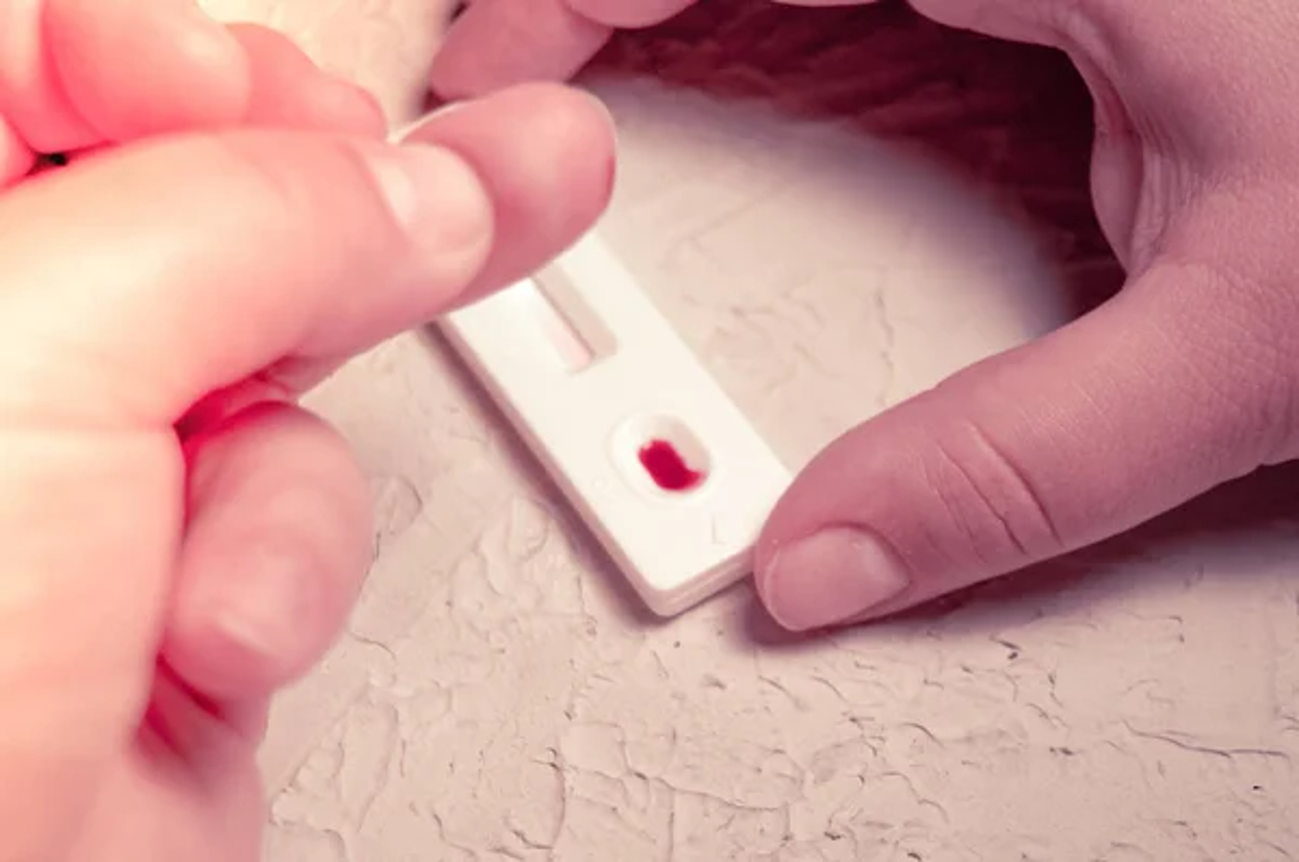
i wonder if the white plastic test cassette is wider than 45 millimetres
Answer yes or no.
Answer:
no
Tell me how far into the scene the white plastic test cassette sits, measured from the camera. In millimeters, please.
Answer:
approximately 213 millimetres
